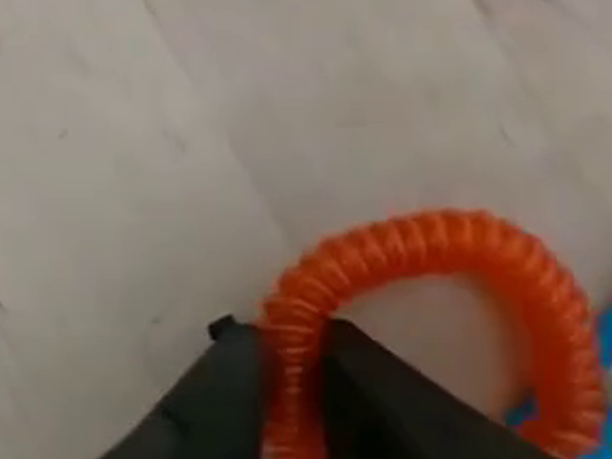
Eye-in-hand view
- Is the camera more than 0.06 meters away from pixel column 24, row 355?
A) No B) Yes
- B
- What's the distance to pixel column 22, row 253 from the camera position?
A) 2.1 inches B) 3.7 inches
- B
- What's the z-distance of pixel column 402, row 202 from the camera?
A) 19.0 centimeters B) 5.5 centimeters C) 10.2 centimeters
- C
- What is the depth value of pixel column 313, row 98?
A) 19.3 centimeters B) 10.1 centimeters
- B
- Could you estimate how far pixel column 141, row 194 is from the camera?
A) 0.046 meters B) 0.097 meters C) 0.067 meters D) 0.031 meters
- B
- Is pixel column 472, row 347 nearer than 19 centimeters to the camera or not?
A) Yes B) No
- A
